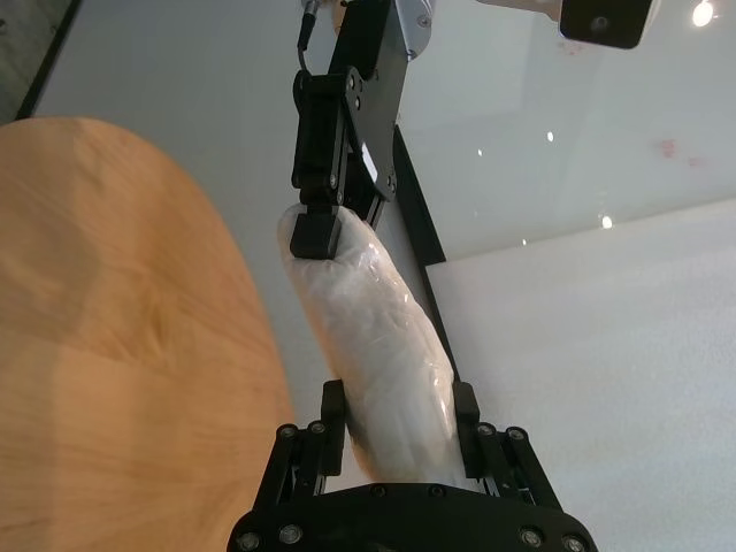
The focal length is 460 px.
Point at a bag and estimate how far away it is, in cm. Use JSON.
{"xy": [375, 332], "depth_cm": 16.5}
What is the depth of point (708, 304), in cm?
70.0
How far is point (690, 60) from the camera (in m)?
1.067
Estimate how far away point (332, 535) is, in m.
0.096
